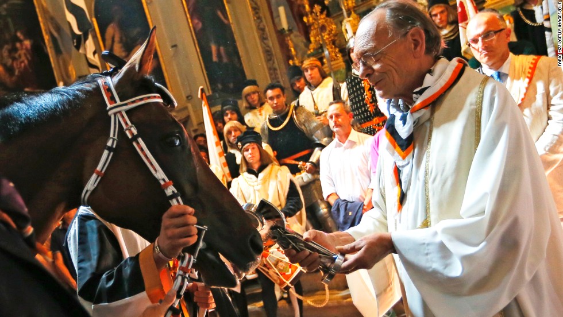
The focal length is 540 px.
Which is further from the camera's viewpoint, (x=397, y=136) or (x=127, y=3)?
(x=127, y=3)

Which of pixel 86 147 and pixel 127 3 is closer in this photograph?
pixel 86 147

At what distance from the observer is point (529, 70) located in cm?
410

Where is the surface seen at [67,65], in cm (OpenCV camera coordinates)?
(-403, -175, 1017)

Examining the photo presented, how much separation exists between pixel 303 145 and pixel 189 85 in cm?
296

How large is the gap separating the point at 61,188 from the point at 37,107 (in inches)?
10.1

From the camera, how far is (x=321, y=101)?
26.2 ft

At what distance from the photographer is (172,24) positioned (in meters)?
9.86

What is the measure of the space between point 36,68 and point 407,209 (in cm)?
964

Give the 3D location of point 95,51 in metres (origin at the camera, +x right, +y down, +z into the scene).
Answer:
(-3.46, -1.99, 10.02)

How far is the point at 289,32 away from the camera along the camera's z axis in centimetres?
910

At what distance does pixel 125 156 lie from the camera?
173 centimetres

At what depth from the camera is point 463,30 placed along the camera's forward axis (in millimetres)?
6430

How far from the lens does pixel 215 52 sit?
963 cm

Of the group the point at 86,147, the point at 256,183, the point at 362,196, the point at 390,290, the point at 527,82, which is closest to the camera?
the point at 86,147

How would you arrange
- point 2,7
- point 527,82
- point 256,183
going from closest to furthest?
1. point 527,82
2. point 256,183
3. point 2,7

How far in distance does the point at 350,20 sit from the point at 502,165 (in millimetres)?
6679

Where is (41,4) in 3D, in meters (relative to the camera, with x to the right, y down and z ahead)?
(-4.52, -2.89, 10.16)

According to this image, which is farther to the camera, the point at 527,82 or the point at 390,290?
the point at 527,82

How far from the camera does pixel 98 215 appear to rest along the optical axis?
175cm

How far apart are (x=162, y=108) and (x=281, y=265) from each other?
3.49 m

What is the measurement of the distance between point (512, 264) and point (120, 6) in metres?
9.70

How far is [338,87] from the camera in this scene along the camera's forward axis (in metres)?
7.94
